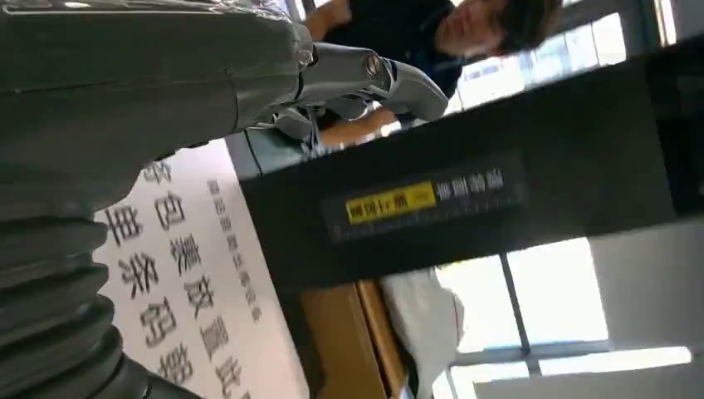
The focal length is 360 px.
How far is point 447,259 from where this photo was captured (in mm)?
371

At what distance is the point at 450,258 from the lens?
37.0 centimetres
